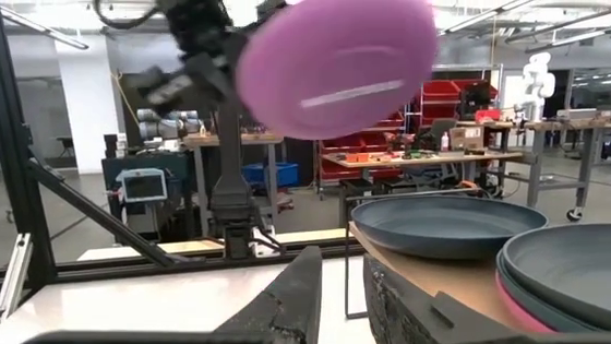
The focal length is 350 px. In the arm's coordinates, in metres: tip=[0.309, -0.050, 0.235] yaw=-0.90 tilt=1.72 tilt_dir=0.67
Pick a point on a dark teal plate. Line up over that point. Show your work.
Dark teal plate: pixel (448, 223)
Going straight down, the gripper lands: below the picture
Gap right in the picture ≈ 0.158 m
Gap up in the picture ≈ 0.301 m
Picture right, in the arm's axes = (cos(yaw), sin(yaw)) = (cos(-0.90), sin(-0.90)) = (0.622, -0.783)
Picture up, in the arm's axes = (-sin(yaw), cos(yaw)) = (0.783, 0.622)
Move = gap right · picture right + gap up · picture up = 0.158 · (0.622, -0.783) + 0.301 · (0.783, 0.622) = (0.334, 0.064) m
New position = tip + move = (0.309, -0.050) + (0.334, 0.064) = (0.643, 0.014) m
Distance to move = √(0.334² + 0.064²) = 0.340 m
Lined up before the move (within 0.02 m)? 0.340 ≥ 0.02, so no
